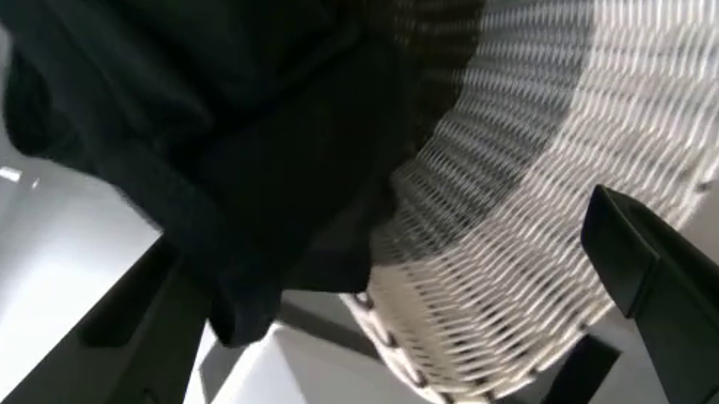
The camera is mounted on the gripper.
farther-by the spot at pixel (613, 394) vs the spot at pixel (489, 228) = 23.0 inches
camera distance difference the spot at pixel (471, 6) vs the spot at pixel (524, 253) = 6.0 inches
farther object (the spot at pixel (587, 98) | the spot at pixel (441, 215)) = The spot at pixel (441, 215)
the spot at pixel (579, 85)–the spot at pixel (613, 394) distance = 34.2 inches
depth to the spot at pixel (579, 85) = 15.5 inches
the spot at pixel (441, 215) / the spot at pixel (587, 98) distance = 6.3 inches
